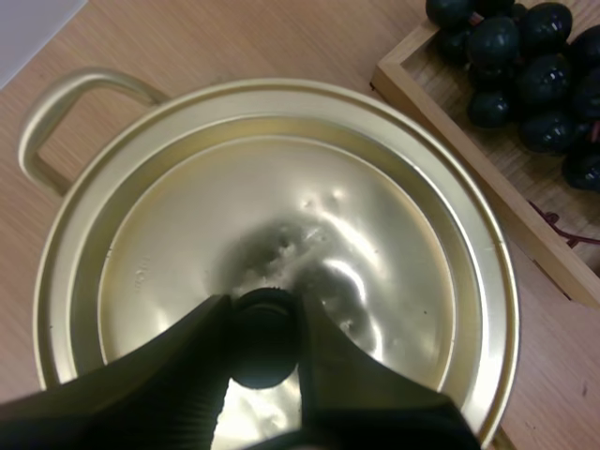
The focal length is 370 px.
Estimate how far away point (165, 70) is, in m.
0.21
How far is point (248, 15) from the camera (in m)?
0.20
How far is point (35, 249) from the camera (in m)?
0.21
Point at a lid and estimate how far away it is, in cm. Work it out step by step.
Location: (298, 187)
Edge pixels: (57, 217), (513, 278)
Size in the image = √((513 - 57)² + (278 - 217)²) = 460 px
True size ≈ 17.0 cm
Distance = focal length × true size / size in the image = 370 × 17.0 / 460 = 13.7 cm
